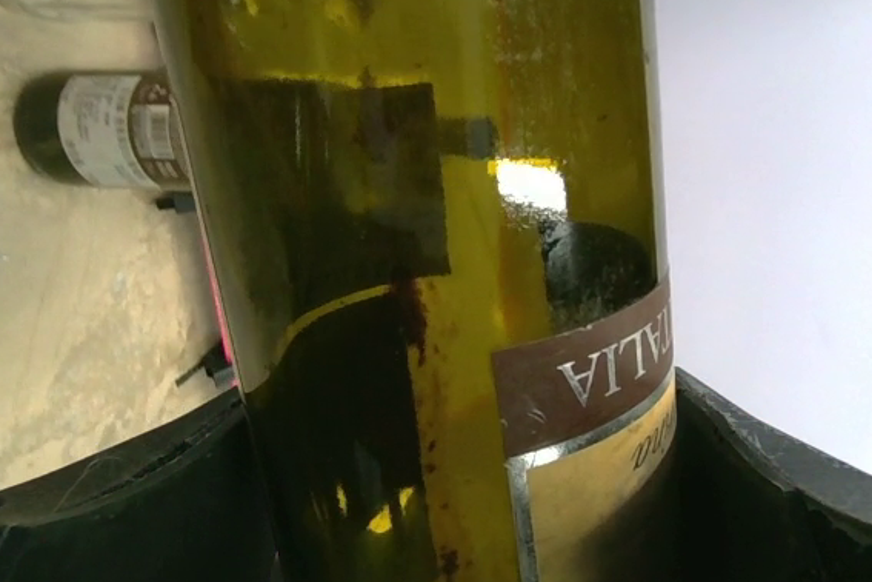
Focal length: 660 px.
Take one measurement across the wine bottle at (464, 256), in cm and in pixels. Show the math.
Real span ≈ 6.3 cm
Edges: (216, 271), (664, 244)
Apparent span = sqrt((664 - 216)^2 + (271 - 244)^2) = 449 px
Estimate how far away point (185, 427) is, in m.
0.103
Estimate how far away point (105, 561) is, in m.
0.071
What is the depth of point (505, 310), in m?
0.083
